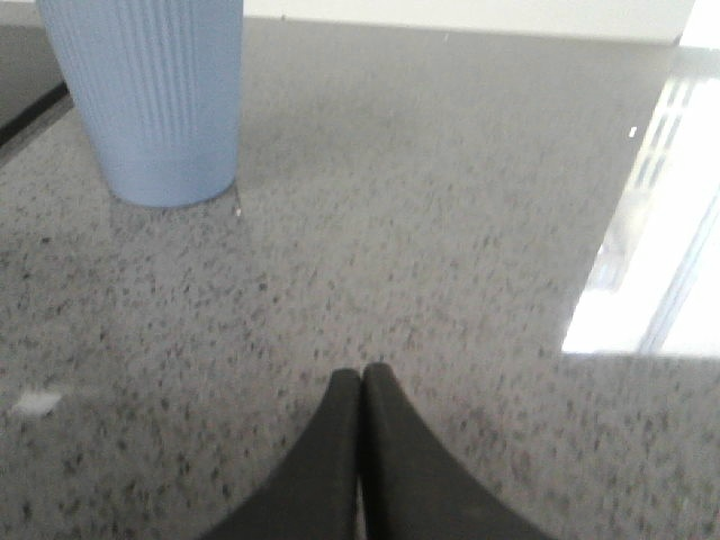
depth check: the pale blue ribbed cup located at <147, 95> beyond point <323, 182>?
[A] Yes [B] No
[B]
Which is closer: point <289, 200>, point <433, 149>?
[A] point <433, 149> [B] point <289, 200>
[B]
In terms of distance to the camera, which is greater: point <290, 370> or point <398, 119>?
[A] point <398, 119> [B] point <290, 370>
[A]
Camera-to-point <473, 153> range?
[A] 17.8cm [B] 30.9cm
[B]
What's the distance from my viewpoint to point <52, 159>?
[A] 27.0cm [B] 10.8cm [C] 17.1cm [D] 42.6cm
[A]
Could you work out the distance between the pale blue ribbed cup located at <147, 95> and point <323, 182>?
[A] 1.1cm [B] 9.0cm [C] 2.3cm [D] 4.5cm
[B]
